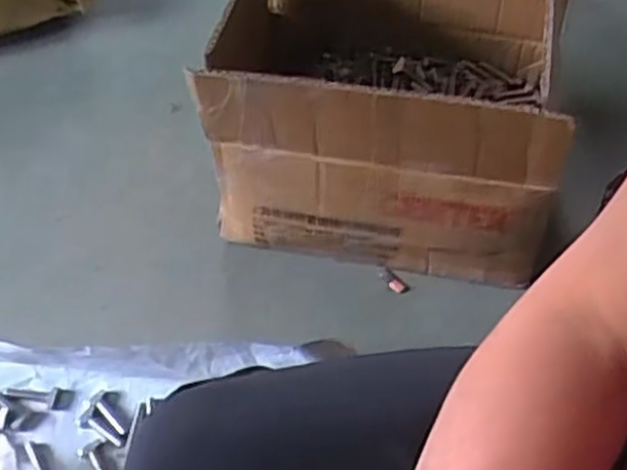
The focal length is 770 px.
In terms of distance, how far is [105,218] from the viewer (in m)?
0.958

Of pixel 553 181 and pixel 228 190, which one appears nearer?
pixel 553 181

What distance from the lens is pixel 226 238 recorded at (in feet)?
2.875

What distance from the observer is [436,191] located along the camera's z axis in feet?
2.370

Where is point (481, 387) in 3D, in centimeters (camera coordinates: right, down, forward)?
(8.1, 7.3, 36.7)

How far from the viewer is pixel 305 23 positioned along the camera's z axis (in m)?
0.896

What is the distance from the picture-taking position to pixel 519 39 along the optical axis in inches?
32.54

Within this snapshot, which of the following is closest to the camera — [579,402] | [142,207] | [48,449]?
[579,402]

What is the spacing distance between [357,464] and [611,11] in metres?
0.926

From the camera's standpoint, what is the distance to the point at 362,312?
0.846m

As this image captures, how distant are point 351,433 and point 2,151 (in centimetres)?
78.9

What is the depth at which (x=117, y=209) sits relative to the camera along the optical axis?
962 millimetres

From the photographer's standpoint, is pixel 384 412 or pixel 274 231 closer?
pixel 384 412

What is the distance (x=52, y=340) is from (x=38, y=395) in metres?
0.085

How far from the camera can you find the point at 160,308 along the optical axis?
85.3cm

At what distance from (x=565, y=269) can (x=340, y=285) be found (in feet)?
1.608

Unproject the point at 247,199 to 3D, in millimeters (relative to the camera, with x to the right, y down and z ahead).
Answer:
(-68, -37, 805)

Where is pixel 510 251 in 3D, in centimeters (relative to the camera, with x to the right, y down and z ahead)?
(19.9, 1.7, 76.4)

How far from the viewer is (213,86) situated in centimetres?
67.2

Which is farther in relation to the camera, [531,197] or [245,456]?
[531,197]

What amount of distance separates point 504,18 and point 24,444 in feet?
2.130

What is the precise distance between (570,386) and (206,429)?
0.193 m

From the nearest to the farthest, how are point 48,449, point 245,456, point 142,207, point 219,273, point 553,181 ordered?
point 245,456 < point 553,181 < point 48,449 < point 219,273 < point 142,207
